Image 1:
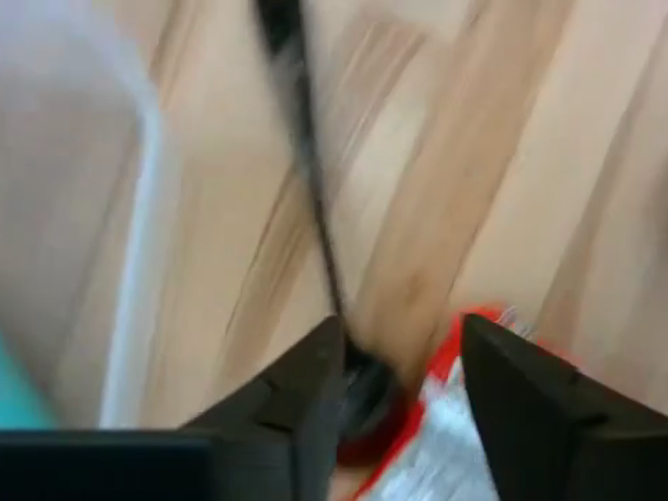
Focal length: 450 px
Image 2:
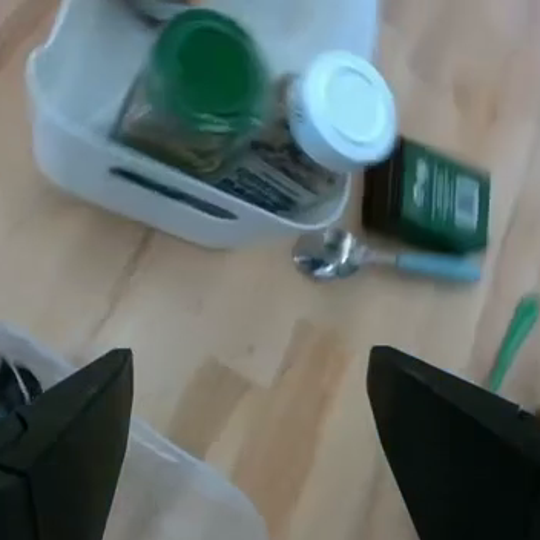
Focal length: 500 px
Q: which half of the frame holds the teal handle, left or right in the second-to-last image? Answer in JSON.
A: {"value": "left"}
